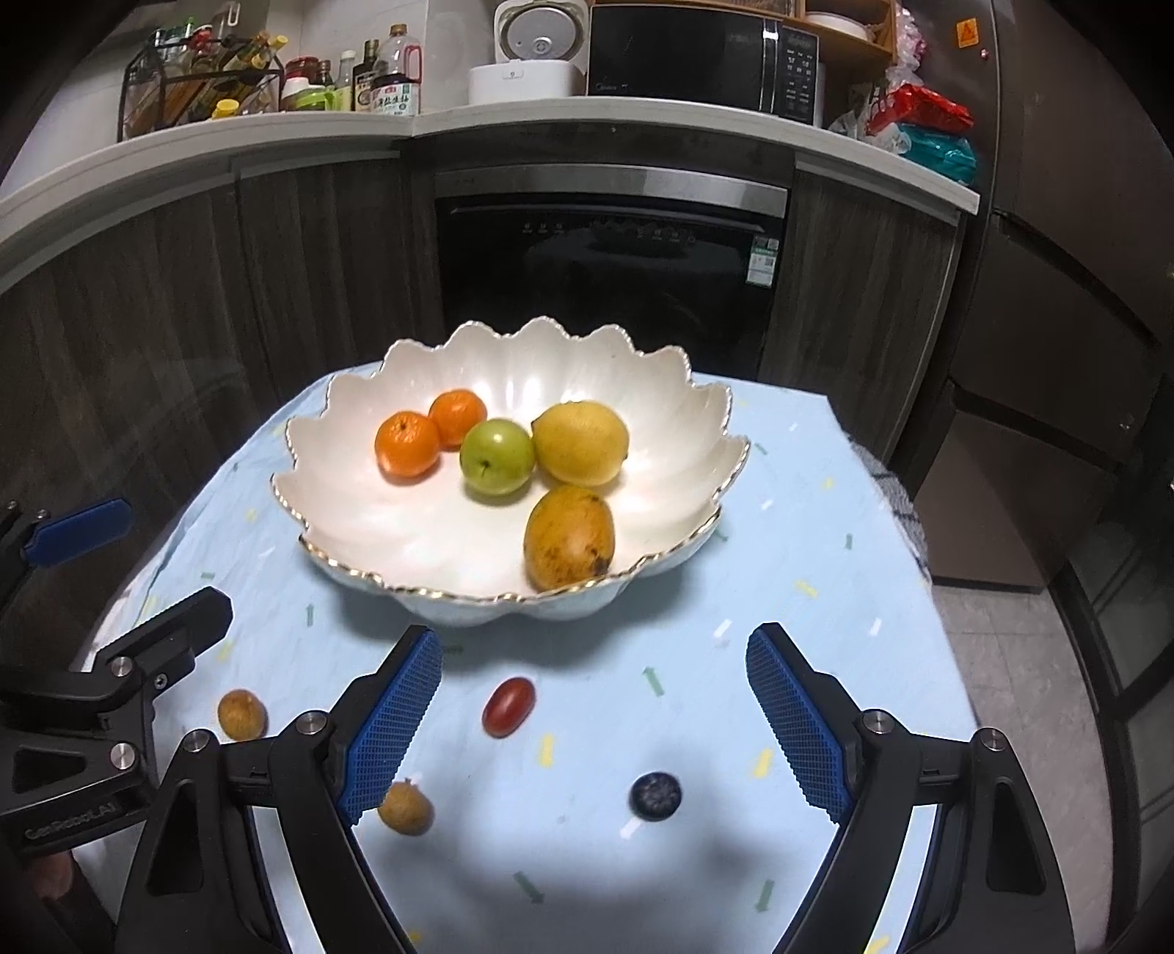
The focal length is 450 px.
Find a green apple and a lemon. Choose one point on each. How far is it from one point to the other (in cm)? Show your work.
Green apple: pixel (499, 448), depth ~ 26.5 cm
Lemon: pixel (580, 439), depth ~ 26.6 cm
Offset in the image plane ~ 4.9 cm
Depth offset = 26.6 - 26.5 = 0.1 cm
Straight-line distance = sqrt(offset in the image plane**2 + depth offset**2) = sqrt(4.9**2 + 0.1**2) = 4.9 cm
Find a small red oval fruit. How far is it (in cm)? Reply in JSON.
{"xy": [511, 700], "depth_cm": 18.1}
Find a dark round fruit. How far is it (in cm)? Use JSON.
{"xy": [654, 800], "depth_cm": 15.0}
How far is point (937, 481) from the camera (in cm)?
67.4
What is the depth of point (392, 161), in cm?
52.8
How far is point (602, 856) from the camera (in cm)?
14.0
